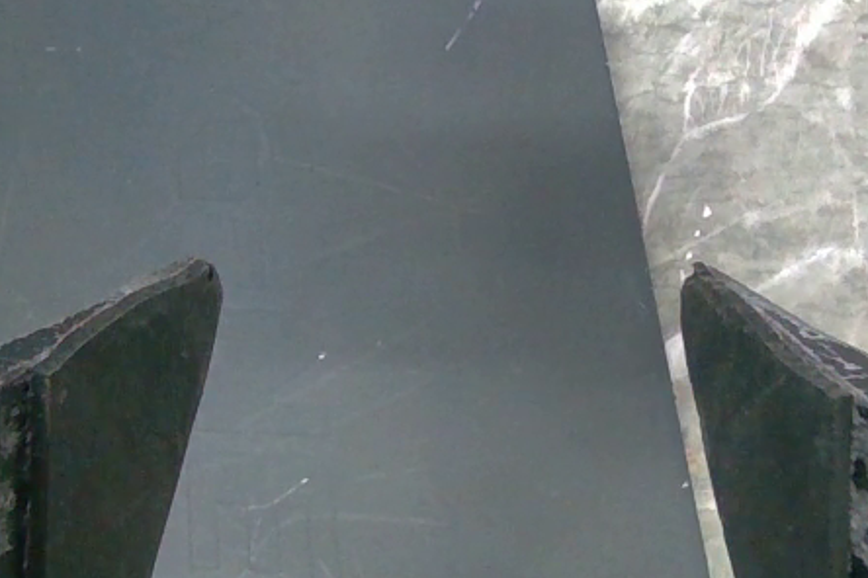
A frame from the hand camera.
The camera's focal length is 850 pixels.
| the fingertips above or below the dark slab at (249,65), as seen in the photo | below |
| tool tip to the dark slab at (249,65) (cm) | 20.3 |
